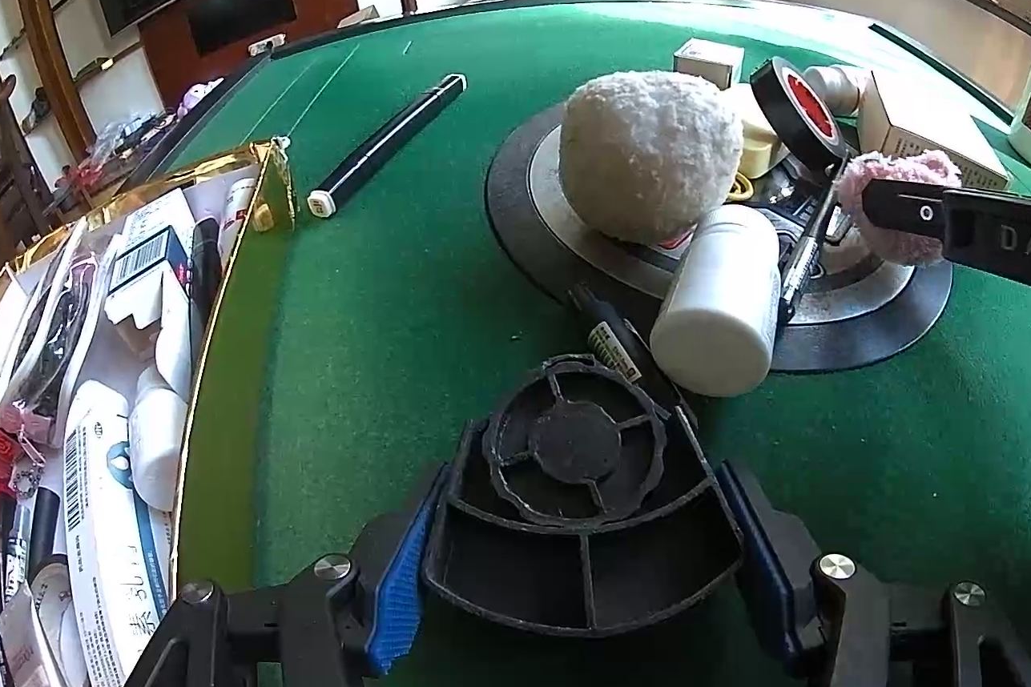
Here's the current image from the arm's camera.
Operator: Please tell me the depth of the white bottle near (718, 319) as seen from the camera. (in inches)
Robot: 4.7 inches
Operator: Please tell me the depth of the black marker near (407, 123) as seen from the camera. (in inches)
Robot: 9.6 inches
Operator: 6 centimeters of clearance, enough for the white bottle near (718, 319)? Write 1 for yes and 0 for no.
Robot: 1
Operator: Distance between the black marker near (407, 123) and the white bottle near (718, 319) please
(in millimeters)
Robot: 216 millimeters
